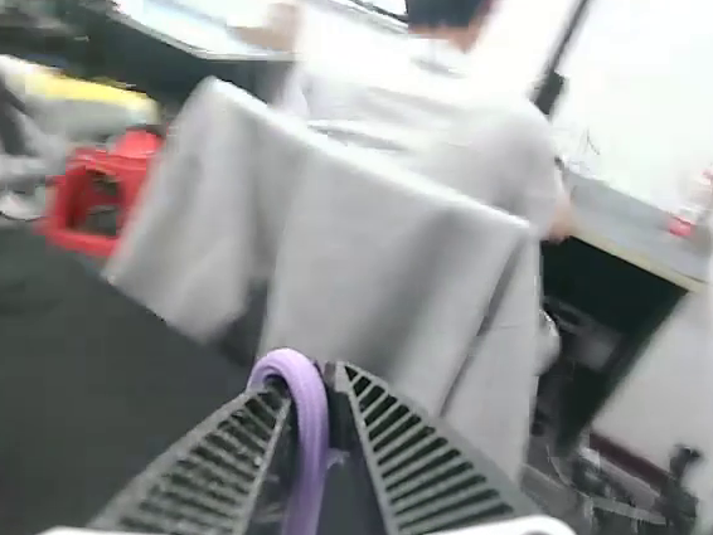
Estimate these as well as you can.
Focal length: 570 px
The distance between the camera and pixel (541, 461) comes out to 1.736 meters.
Comparing pixel (38, 288) with pixel (182, 38), the object at greater depth is pixel (182, 38).
The straight-line distance between pixel (38, 288) and pixel (404, 166) is 0.501 meters.
Taking depth into account, pixel (571, 115) and pixel (182, 38) are 1.155 meters apart.
In this image, the depth of pixel (323, 125) is roughly 0.885 meters.
The camera is separated from pixel (563, 212) by 1.049 meters.
